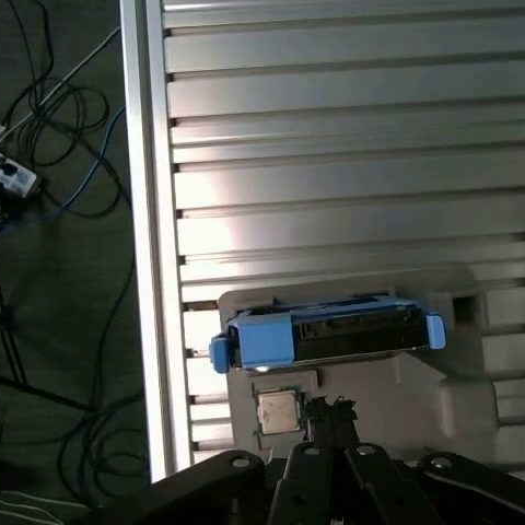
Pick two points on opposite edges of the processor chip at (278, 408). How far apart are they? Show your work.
True size ≈ 3.4 cm
Edge pixels: (278, 391), (278, 432)
Size in the image = 432 - 391 = 41 px
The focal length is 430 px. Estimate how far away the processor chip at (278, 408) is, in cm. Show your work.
Depth = focal length * true size / size in the image = 430 * 3.4 / 41 = 35.7 cm
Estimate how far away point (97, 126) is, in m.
1.173
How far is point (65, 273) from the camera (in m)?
1.160
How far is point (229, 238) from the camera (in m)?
0.369
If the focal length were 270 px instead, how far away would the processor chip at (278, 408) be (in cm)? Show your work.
Depth = focal length * true size / size in the image = 270 * 3.4 / 41 = 22.4 cm
